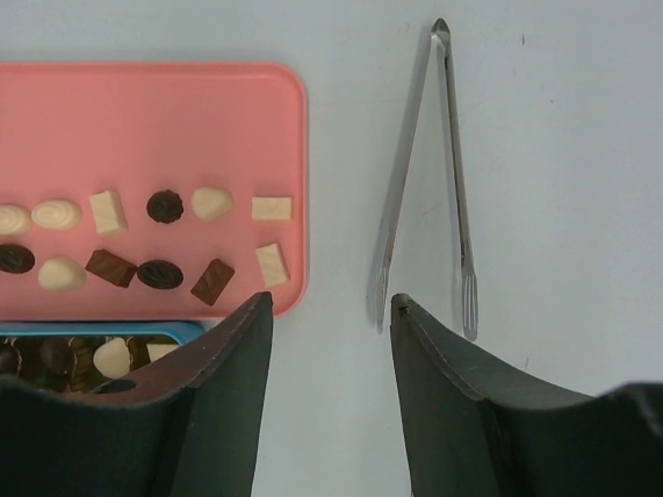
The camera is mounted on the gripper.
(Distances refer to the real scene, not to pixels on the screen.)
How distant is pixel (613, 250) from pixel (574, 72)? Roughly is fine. 17 cm.
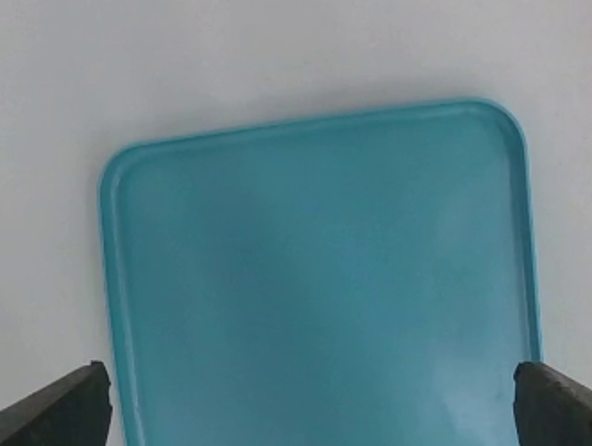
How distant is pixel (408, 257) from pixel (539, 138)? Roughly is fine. 7 cm.
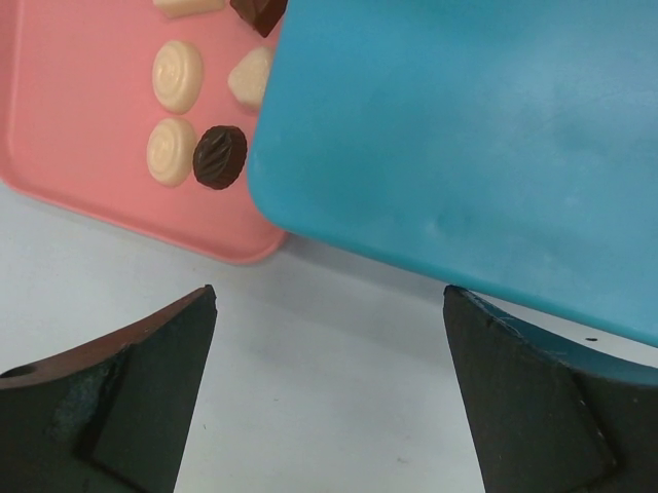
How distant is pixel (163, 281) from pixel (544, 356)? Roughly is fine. 22 cm.
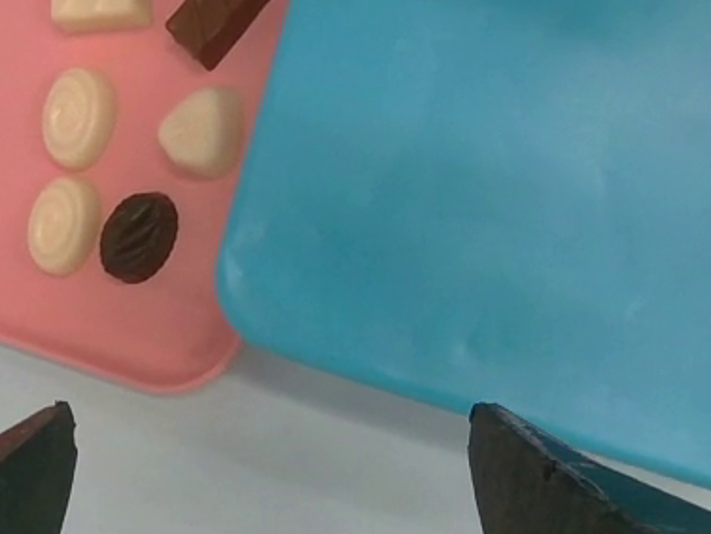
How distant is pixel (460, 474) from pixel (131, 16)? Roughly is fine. 21 cm.
